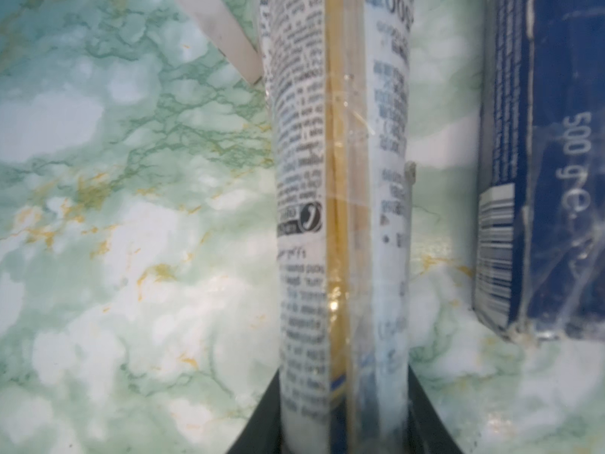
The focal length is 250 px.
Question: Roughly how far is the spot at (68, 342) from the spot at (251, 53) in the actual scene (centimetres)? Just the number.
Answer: 16.4

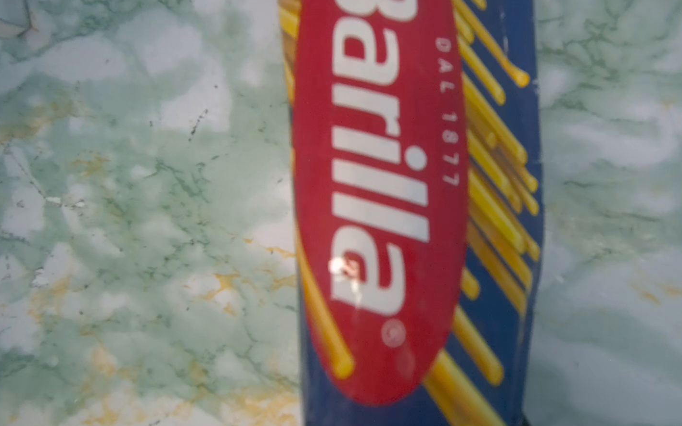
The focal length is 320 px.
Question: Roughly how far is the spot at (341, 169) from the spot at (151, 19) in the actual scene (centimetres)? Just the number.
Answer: 15.0

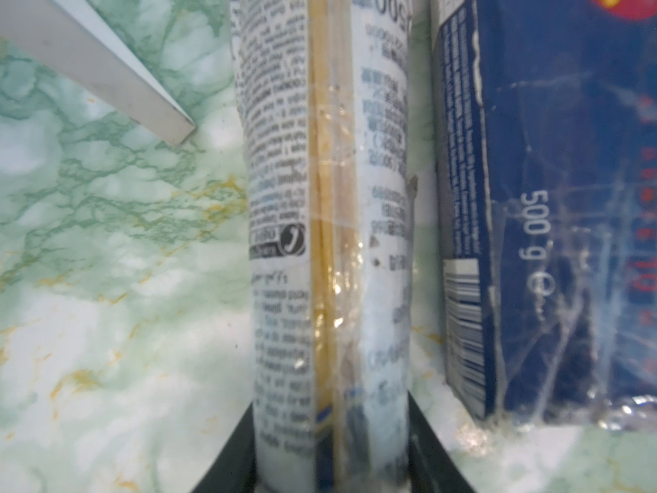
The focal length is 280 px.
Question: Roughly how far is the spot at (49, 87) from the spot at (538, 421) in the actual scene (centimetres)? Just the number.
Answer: 20.9

